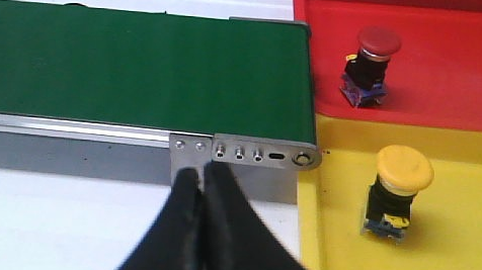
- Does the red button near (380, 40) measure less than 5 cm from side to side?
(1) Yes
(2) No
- (1)
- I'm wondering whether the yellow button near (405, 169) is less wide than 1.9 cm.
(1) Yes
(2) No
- (2)
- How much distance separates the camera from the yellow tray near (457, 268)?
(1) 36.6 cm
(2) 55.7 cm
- (1)
